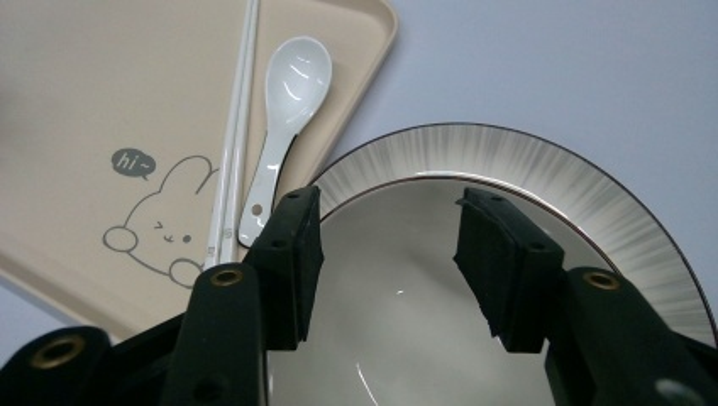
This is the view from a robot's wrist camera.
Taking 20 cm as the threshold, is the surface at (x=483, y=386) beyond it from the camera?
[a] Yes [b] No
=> b
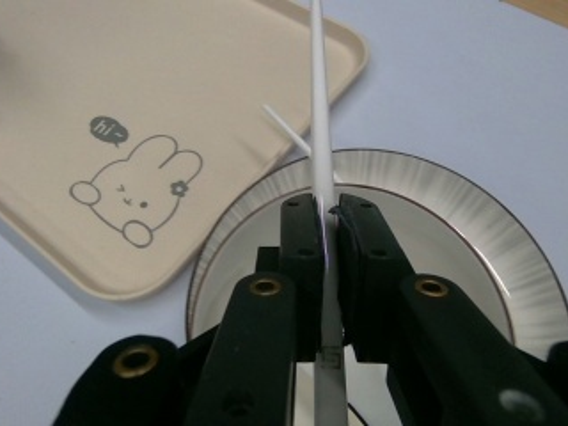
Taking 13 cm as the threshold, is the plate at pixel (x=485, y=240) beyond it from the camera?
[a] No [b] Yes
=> b
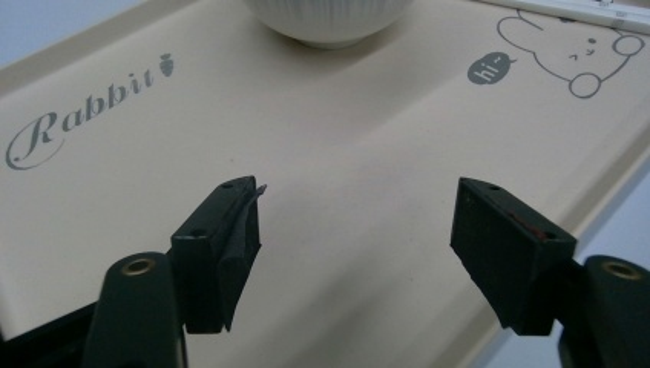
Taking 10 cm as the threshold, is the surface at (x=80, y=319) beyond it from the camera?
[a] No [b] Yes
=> a
